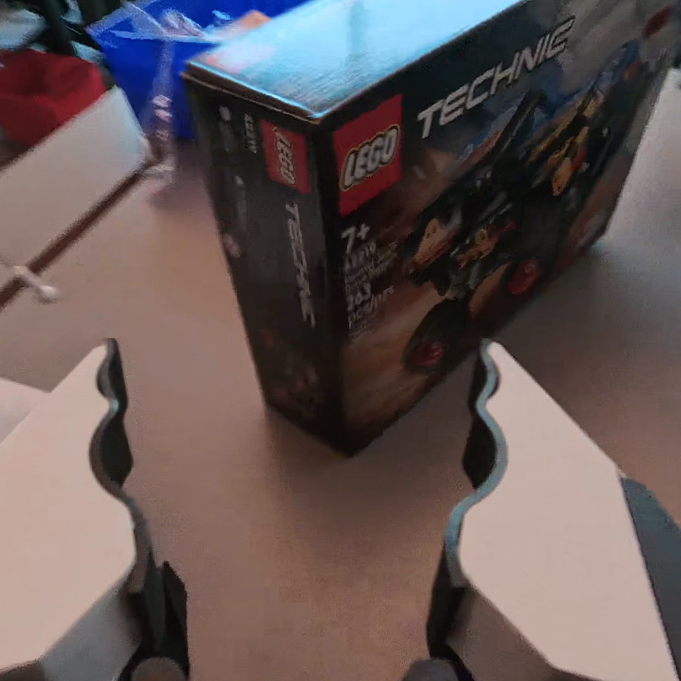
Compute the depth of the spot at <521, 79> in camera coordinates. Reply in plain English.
The spot at <521, 79> appears at a camera distance of 221 mm.

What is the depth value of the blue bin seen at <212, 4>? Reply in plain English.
In camera coordinates, the blue bin seen at <212, 4> has a depth of 672 mm.

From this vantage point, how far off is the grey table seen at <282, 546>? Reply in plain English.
From the lens, the grey table seen at <282, 546> is about 257 mm away.

